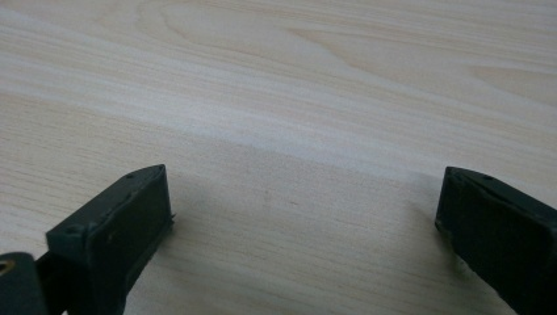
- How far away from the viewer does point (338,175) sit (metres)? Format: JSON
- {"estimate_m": 0.118}
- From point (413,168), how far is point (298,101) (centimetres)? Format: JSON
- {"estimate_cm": 5.9}
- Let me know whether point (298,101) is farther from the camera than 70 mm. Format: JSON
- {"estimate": true}
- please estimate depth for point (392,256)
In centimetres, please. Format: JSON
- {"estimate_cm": 10.4}
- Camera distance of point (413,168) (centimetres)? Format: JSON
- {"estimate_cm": 12.0}
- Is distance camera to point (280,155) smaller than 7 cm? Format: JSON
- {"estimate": false}
